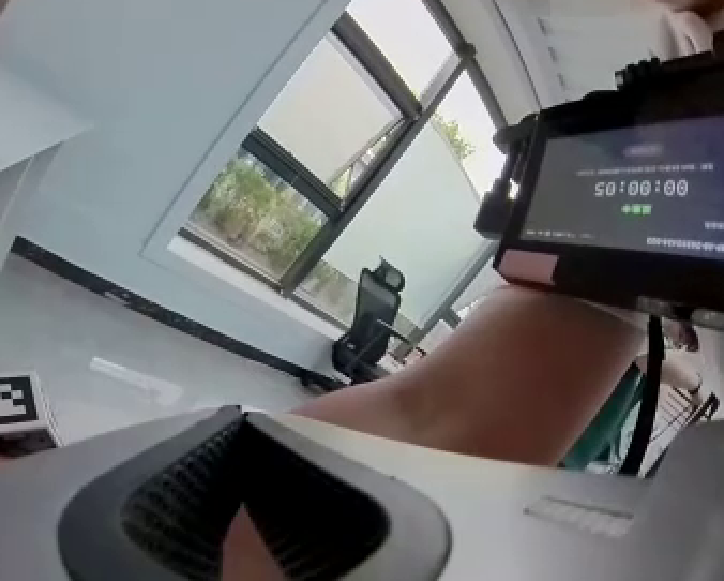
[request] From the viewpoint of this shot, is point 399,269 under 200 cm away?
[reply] no
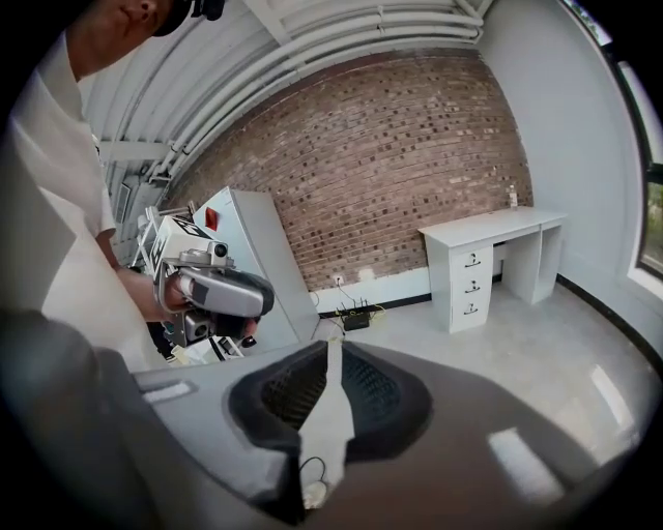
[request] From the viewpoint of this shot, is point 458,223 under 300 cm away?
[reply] yes
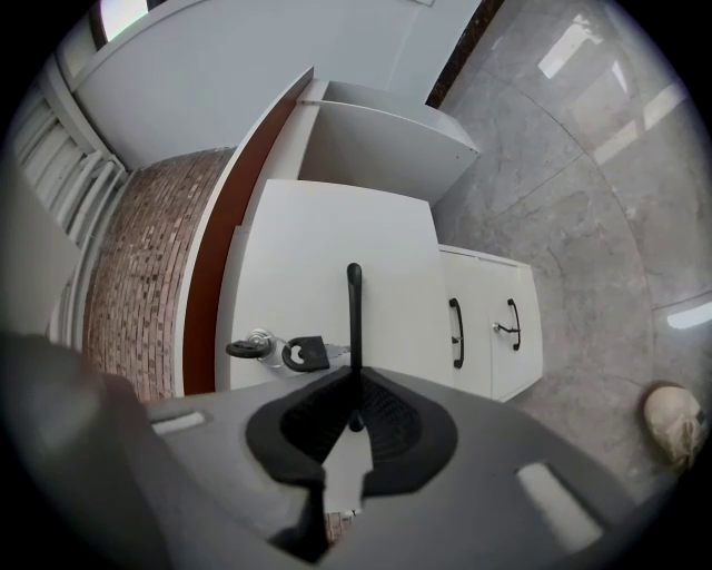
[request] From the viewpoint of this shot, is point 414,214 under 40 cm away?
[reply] yes
